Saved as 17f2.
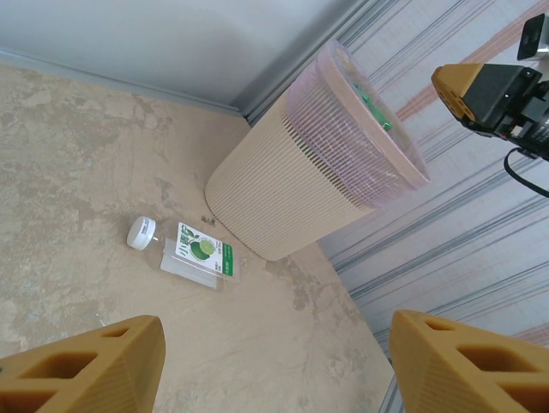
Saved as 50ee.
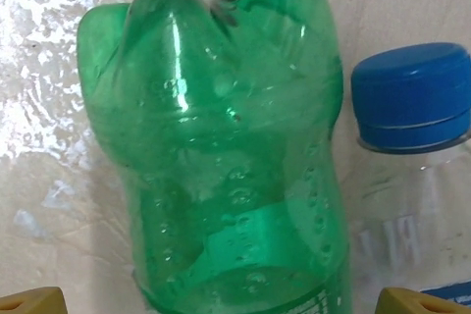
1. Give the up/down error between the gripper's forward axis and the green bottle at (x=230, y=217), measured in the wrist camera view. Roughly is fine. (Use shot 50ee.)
Up: 24 mm
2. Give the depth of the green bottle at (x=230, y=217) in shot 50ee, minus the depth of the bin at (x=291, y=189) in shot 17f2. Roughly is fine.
-380 mm
